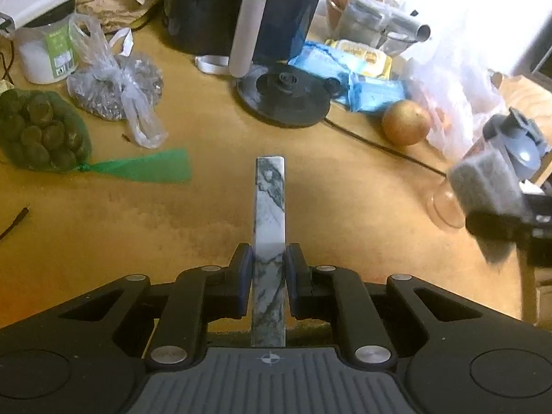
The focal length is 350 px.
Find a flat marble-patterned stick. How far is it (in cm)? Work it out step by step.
Position in the image: (270, 216)
Edges: (253, 251), (284, 251)
Apparent size = 284 - 253 = 31 px
Physical size ≈ 1.1 cm
Distance from the camera = focal length × physical size / apparent size = 350 × 1.1 / 31 = 12.4 cm
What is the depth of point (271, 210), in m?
0.134
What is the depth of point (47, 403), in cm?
4.1
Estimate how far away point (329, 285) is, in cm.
9.4
